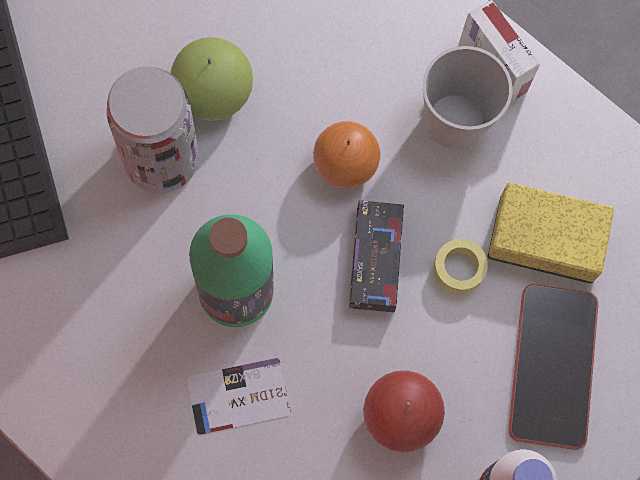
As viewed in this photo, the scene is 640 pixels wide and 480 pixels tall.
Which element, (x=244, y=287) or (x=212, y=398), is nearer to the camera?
(x=244, y=287)

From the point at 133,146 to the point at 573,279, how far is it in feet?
1.396

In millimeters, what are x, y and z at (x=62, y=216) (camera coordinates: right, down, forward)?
(-239, -22, 1185)

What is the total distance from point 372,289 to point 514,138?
212mm

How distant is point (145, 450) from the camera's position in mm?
1137

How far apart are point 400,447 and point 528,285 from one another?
20.2 cm

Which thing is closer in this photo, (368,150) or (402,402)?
(402,402)

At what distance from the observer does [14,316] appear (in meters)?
1.168

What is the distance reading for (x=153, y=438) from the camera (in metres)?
1.140

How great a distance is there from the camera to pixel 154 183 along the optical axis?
46.16 inches

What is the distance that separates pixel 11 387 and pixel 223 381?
191mm

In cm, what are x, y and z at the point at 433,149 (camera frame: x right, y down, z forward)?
(10.9, -8.7, 122.6)

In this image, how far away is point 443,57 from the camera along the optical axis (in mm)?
1167

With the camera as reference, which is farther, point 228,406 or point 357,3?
point 357,3

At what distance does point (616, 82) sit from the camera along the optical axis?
1.943 m

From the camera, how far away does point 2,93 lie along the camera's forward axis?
121.1cm

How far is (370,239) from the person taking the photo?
3.853ft
